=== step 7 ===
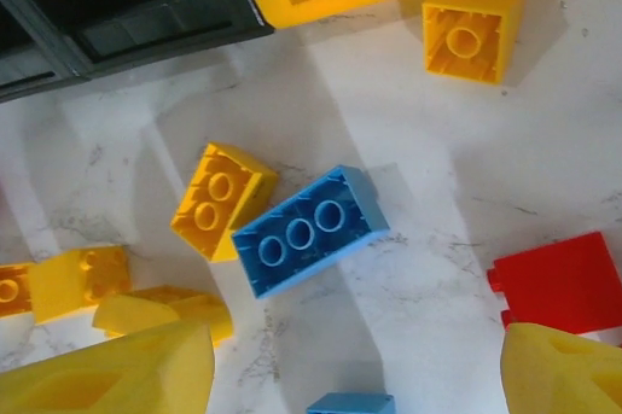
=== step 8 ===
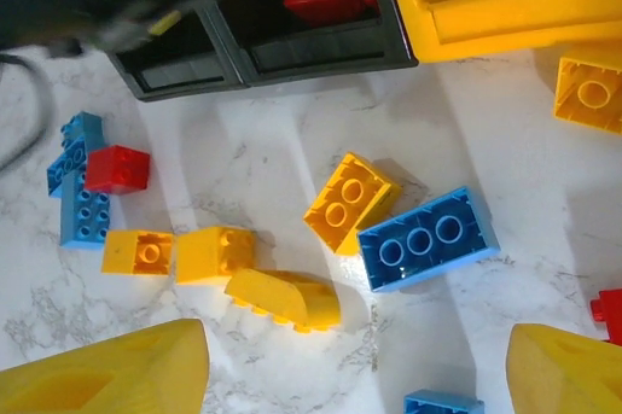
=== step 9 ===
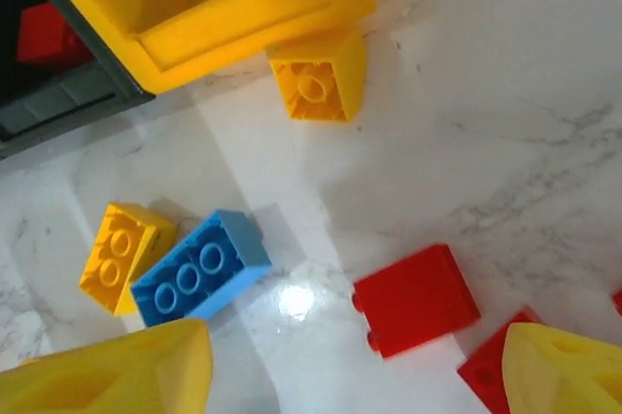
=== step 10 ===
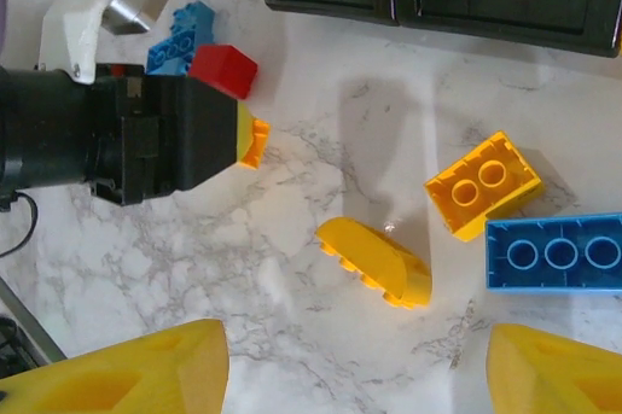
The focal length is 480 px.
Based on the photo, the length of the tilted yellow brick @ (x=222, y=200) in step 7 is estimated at 51 millimetres.
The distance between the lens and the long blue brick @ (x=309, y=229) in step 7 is 210 millimetres.
